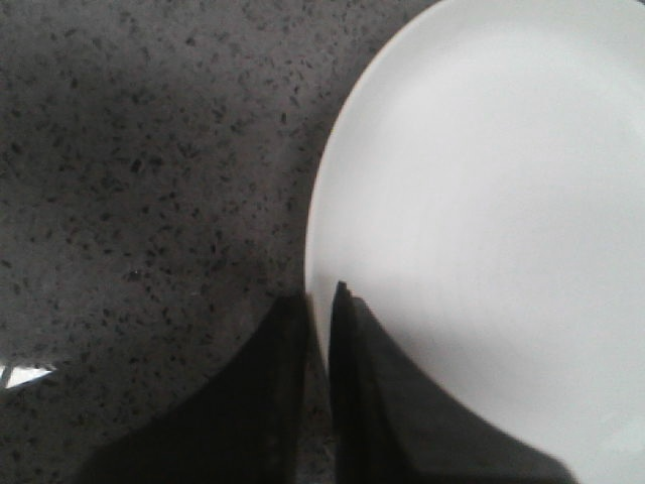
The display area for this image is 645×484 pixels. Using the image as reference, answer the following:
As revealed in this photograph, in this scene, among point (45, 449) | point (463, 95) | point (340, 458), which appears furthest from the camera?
point (463, 95)

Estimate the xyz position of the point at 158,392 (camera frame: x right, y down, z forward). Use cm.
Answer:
(-4.2, 4.5, 12.8)

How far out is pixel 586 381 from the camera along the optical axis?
0.553ft

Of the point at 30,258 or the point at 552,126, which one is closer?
the point at 30,258

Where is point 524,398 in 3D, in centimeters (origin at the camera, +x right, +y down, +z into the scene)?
(6.5, 5.8, 16.1)

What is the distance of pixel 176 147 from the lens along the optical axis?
13.8 cm

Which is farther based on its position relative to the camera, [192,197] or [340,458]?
[192,197]

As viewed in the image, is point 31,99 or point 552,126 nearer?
point 31,99

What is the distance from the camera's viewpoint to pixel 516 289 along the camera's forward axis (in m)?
0.164

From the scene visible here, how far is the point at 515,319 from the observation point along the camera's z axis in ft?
0.536

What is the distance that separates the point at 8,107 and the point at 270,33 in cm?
7.4

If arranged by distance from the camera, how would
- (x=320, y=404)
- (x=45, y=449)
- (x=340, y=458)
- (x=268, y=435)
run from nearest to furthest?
(x=268, y=435)
(x=340, y=458)
(x=45, y=449)
(x=320, y=404)

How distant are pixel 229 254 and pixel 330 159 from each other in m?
0.040

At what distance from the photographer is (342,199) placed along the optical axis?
0.147 metres

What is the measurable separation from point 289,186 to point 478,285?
2.72 inches

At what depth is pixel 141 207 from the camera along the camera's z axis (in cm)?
13.3

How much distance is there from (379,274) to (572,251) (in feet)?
0.241

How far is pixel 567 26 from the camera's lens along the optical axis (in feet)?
0.559

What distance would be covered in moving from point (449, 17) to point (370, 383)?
0.387 ft

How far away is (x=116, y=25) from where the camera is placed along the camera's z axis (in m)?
0.137

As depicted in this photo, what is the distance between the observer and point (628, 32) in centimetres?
17.4

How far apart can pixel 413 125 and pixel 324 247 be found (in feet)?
0.162

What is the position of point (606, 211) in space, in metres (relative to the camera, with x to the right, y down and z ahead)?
(0.101, -0.003, 0.179)
